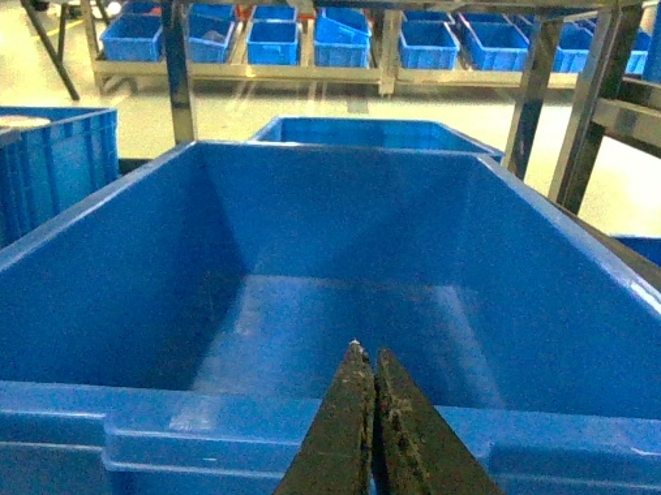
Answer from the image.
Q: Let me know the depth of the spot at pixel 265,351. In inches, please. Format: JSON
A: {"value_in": 20.3}
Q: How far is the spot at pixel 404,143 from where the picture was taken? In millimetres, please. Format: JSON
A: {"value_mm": 1033}
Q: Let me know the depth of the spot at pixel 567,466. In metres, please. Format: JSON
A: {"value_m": 0.162}
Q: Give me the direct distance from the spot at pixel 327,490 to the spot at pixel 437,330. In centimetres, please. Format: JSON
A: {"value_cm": 52.1}
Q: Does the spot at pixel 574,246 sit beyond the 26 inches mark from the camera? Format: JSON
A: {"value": false}
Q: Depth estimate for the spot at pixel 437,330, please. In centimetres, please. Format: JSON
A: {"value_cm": 56.9}
